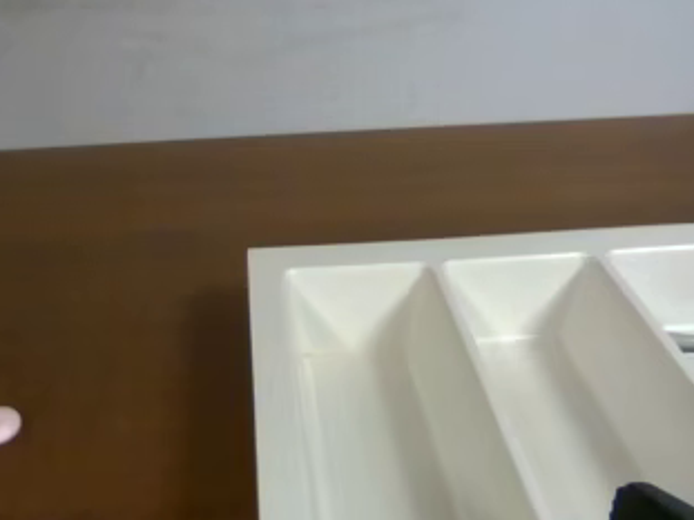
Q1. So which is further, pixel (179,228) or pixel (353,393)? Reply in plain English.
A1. Probably pixel (179,228).

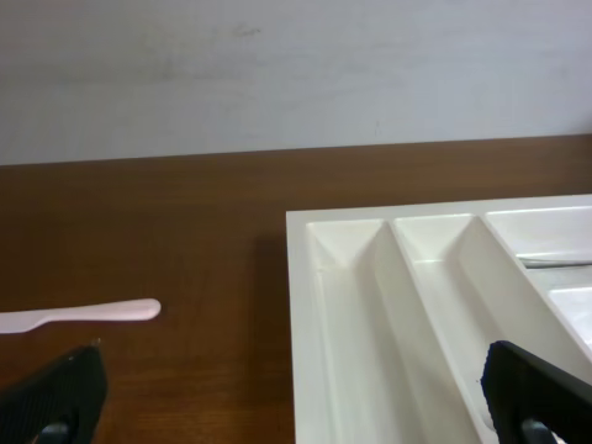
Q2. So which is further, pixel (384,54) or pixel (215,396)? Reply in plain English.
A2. Probably pixel (384,54).

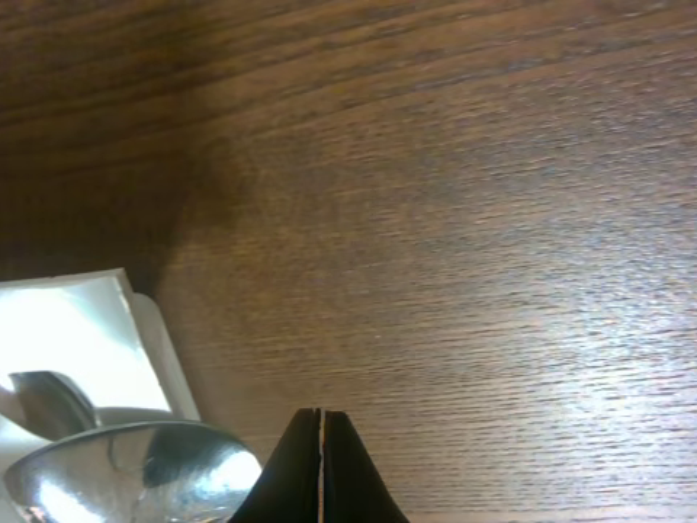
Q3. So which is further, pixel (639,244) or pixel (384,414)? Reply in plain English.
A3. Probably pixel (384,414).

